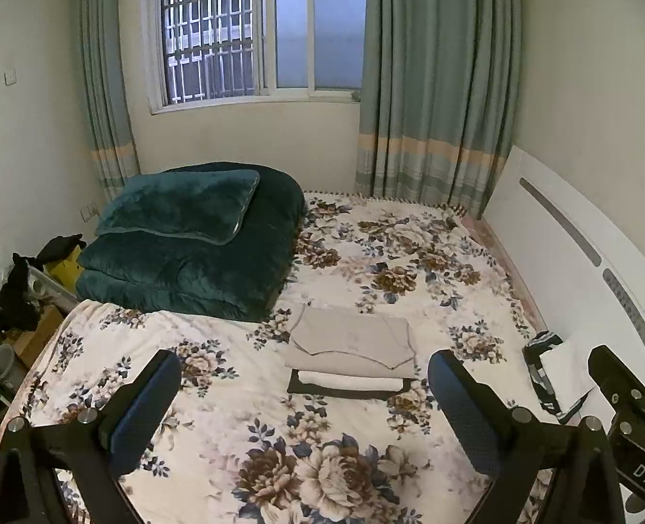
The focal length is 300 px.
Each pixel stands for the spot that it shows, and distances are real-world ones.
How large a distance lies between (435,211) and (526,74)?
3.429ft

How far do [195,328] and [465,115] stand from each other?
1701mm

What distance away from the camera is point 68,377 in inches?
26.35

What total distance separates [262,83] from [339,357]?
176.6 centimetres

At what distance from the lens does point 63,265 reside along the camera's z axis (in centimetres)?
134.9

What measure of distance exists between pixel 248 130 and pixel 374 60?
2.936 ft

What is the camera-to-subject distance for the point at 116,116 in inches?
60.09

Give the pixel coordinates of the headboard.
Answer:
(594, 245)

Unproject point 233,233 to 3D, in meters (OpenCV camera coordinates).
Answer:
(-0.325, -0.104, 1.051)

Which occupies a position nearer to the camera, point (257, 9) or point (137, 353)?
point (137, 353)

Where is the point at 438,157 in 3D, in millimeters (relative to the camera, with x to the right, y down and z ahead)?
(695, -618, 1602)

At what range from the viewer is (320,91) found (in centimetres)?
167.2

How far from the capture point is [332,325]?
789 millimetres

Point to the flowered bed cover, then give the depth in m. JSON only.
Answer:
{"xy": [351, 445], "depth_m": 0.659}

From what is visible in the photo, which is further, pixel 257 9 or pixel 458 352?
pixel 257 9

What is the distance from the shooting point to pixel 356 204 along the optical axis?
5.132 ft

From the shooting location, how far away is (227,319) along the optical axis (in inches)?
37.41

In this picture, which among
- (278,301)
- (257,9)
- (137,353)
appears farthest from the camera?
(257,9)

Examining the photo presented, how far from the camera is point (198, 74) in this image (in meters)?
1.702
